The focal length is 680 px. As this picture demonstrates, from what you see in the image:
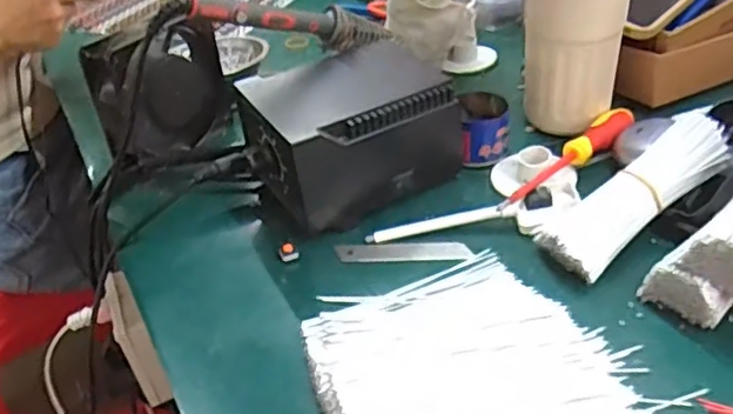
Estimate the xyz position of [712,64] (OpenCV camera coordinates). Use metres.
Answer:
(0.302, -0.124, 0.596)

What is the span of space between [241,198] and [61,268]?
0.517 meters

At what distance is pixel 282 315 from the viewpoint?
1.449ft

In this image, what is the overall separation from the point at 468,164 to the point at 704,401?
249 millimetres

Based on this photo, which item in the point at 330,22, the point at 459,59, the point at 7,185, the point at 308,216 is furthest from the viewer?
the point at 7,185

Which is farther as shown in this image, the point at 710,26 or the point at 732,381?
the point at 710,26

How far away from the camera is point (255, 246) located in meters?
0.500

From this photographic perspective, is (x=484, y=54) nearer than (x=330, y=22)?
No

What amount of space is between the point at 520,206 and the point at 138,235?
285 mm

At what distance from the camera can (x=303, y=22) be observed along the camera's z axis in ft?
1.721

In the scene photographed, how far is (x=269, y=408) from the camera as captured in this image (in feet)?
1.282

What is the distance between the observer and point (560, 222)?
1.491ft

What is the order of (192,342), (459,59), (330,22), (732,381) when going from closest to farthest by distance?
(732,381), (192,342), (330,22), (459,59)

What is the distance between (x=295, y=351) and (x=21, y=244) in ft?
1.994

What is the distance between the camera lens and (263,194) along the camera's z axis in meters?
0.540

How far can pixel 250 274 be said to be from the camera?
1.559ft

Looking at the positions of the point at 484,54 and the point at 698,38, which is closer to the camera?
the point at 698,38

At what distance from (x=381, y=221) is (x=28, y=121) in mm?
523

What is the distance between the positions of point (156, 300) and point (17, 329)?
614mm

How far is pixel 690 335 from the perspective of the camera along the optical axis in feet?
1.337

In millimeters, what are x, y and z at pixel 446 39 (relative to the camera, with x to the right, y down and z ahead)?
(80, -167, 681)

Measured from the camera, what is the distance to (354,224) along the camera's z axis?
0.513 m

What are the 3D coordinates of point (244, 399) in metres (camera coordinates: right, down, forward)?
(-0.071, 0.112, 0.397)
